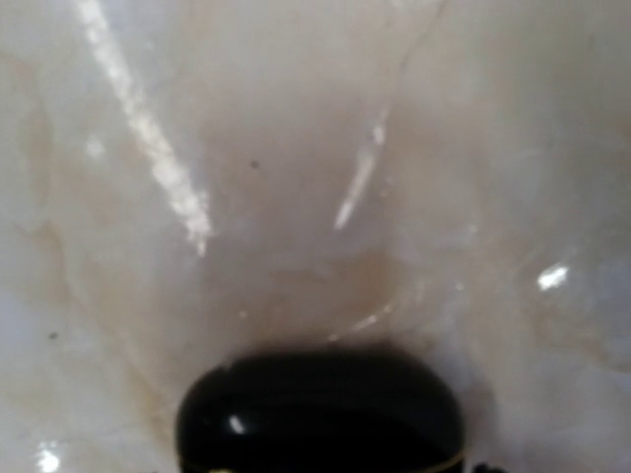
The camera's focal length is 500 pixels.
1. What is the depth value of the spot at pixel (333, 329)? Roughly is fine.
Depth: 0.10 m.
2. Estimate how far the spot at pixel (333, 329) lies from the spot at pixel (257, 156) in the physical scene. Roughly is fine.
My estimate is 0.04 m.
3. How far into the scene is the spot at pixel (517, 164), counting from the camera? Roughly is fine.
I'd estimate 0.08 m.
